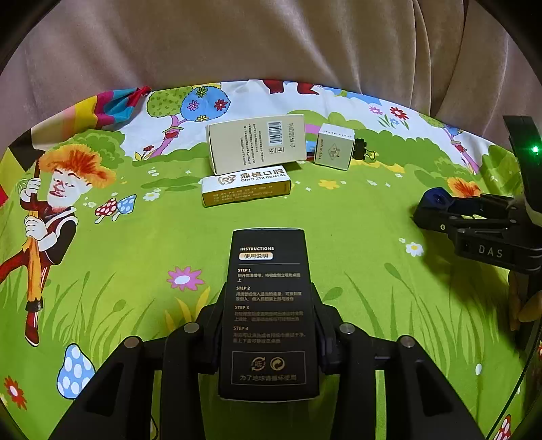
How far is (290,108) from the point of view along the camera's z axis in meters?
0.33

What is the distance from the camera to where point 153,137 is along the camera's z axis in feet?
1.00

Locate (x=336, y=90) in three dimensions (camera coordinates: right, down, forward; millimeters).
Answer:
(139, -287, 329)

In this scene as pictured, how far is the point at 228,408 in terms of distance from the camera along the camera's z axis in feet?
0.27

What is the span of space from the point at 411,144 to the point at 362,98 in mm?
137

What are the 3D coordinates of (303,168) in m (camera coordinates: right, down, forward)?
(0.041, -0.074, 0.226)

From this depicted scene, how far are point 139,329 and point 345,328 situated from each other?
0.12 meters

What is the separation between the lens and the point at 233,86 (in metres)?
0.33

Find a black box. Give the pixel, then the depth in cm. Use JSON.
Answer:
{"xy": [268, 305], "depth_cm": 8.9}

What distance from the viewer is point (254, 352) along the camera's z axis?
0.08 meters

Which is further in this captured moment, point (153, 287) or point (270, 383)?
point (153, 287)

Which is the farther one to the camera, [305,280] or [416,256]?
[416,256]

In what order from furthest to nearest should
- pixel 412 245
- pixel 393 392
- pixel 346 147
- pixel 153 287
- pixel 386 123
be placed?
pixel 386 123 → pixel 346 147 → pixel 412 245 → pixel 153 287 → pixel 393 392

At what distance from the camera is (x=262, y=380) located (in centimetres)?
6.8

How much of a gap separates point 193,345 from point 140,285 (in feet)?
0.29

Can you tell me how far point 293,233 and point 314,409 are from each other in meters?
0.10

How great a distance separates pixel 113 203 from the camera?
19.5cm

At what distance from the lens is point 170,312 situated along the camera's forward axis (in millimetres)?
119
